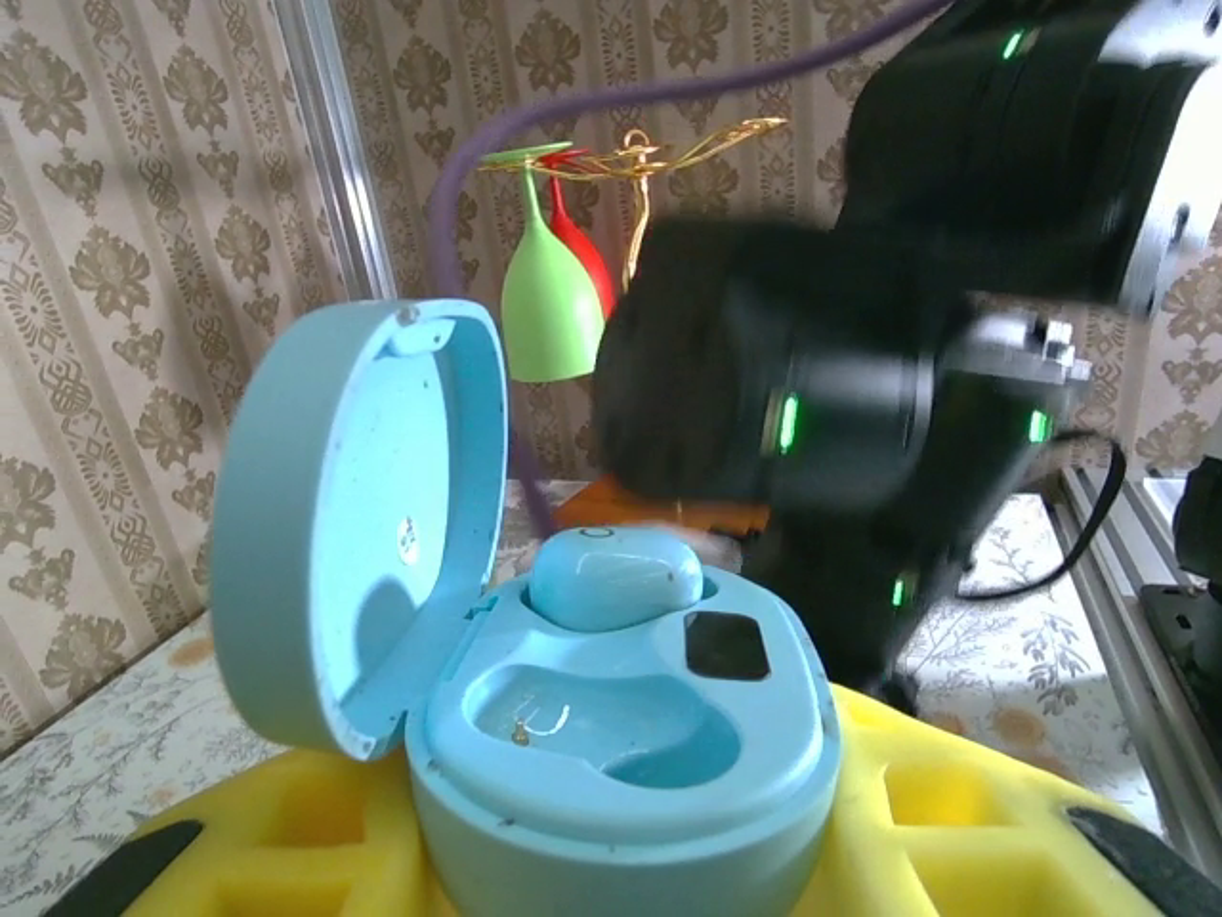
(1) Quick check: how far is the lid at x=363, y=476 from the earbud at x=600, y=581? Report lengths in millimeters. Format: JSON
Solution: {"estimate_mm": 28}
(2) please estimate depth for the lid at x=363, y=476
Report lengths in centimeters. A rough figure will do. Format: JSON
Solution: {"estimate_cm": 7}
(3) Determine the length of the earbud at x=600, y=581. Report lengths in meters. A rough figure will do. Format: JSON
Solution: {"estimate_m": 0.02}
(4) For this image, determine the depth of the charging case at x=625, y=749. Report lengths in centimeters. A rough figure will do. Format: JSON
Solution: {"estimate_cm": 7}
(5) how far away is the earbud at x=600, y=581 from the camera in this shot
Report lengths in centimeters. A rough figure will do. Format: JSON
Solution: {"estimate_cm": 8}
